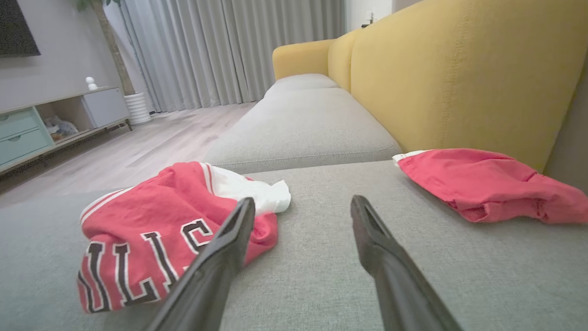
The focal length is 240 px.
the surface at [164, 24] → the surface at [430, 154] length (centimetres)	403.4
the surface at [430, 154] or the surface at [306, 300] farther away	surface at [430, 154]
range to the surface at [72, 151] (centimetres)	229.6
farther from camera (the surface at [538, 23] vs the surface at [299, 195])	surface at [538, 23]
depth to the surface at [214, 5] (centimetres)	323.6
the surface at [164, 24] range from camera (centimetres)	333.2
